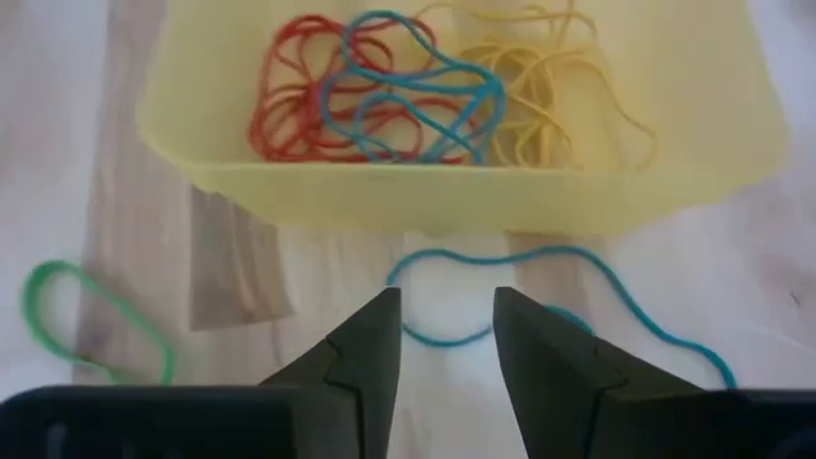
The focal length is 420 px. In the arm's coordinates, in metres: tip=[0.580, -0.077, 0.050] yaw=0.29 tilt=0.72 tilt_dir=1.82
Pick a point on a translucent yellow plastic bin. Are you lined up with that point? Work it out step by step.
Translucent yellow plastic bin: pixel (741, 129)
Where the gripper would land if lowered vertically: (431, 331)
Error right in the image: about 0.096 m
Error up in the image: about 0.057 m
Image right, in the arm's axes = (cos(yaw), sin(yaw)) = (cos(0.29), sin(0.29)) = (0.958, 0.286)
Image up, in the arm's axes = (-sin(yaw), cos(yaw)) = (-0.286, 0.958)
Move = error right * image right + error up * image up = 0.096 * (0.958, 0.286) + 0.057 * (-0.286, 0.958) = (0.076, 0.082) m
Target = tip + move = (0.580, -0.077) + (0.076, 0.082) = (0.656, 0.005) m
Length of the move = sqrt(0.076^2 + 0.082^2) = 0.112 m
Lined up (within 0.02 m)? 0.112 >= 0.02, so no
